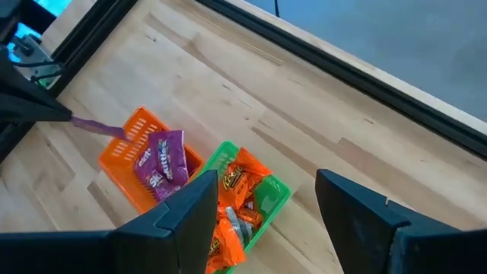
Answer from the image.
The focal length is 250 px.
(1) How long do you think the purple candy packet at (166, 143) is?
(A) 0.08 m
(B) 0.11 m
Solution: (A)
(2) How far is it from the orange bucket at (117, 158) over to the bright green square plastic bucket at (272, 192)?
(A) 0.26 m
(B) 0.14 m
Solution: (A)
